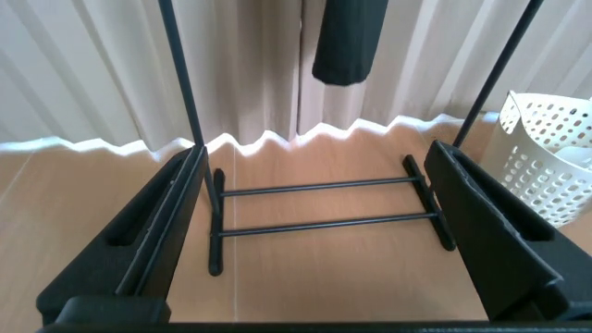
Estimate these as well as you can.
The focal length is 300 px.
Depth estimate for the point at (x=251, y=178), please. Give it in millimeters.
1193 mm
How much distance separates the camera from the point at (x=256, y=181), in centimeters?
118.1 cm
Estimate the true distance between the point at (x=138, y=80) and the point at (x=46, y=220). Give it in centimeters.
58.9 cm
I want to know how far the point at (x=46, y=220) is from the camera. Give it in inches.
41.4 in
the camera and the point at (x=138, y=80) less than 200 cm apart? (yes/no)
yes
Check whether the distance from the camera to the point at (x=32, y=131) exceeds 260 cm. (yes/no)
no
